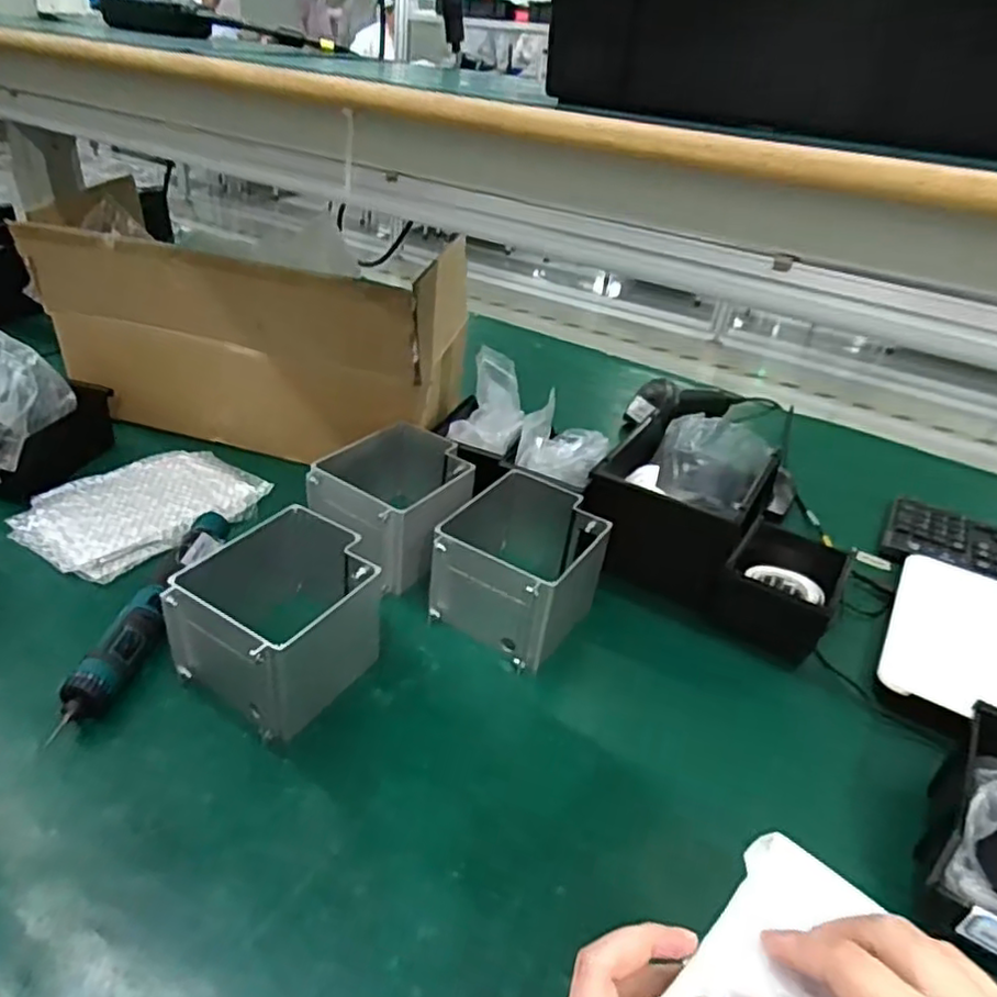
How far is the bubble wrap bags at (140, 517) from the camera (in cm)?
80.3
